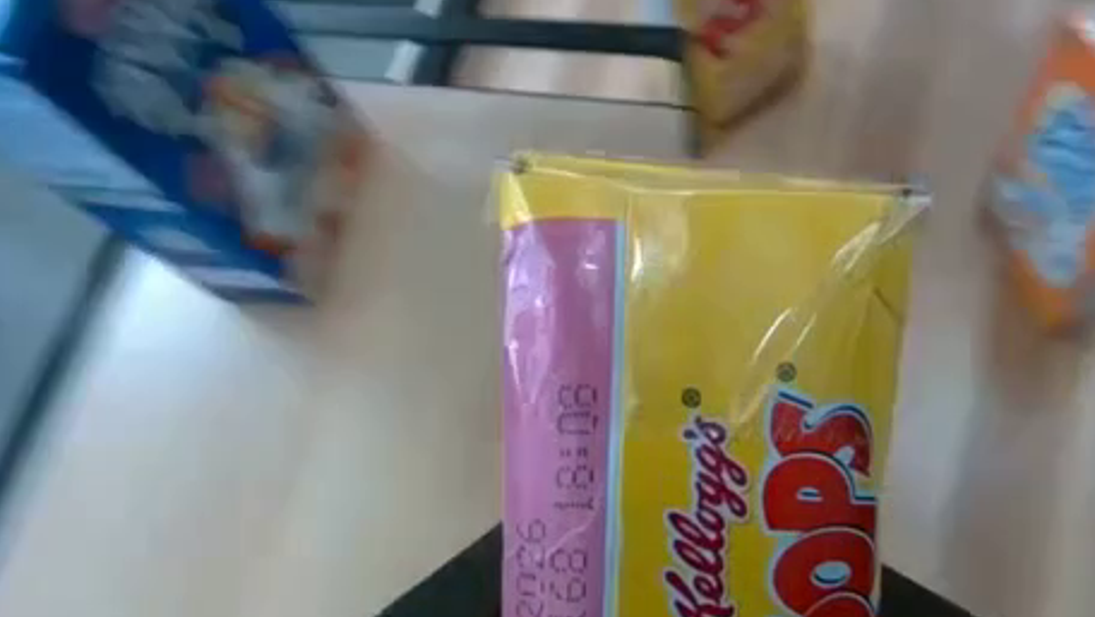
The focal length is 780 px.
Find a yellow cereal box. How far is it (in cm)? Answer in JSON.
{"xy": [707, 284], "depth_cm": 6.9}
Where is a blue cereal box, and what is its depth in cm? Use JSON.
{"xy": [135, 87], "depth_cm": 18.8}
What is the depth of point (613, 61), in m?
0.46
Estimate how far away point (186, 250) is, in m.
0.24
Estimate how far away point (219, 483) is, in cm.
25.6
